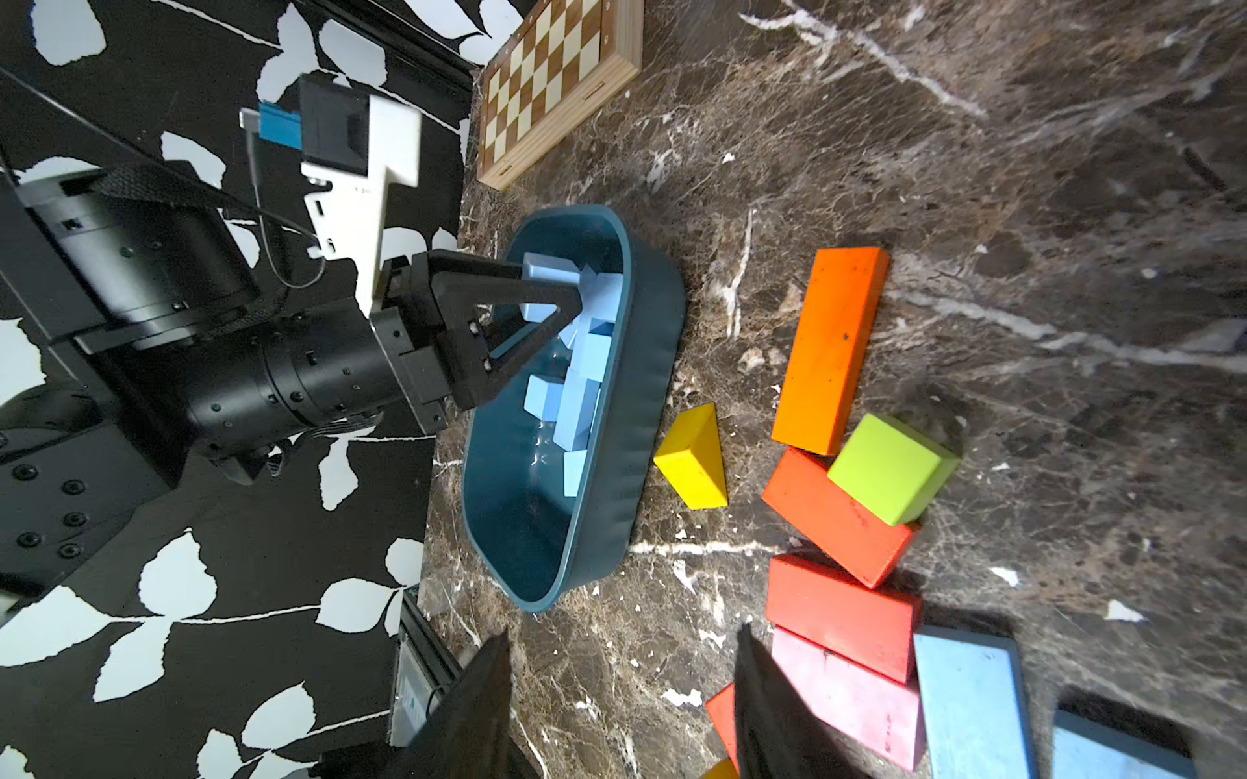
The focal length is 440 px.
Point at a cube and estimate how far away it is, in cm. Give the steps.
Location: (894, 466)
Edges: (866, 507), (916, 431)
Size in pixels = √((916 − 866)² + (507 − 431)²) = 91 px
Real size ≈ 3.3 cm
Distance from the camera = focal length × real size / size in pixels = 440 × 3.3 / 91 = 16.0 cm
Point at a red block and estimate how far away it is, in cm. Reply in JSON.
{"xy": [851, 533], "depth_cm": 18.9}
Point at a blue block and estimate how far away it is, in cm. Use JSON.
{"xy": [968, 663], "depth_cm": 15.6}
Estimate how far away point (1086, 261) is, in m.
0.153
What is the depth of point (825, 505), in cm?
19.7
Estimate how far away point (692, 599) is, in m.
0.266
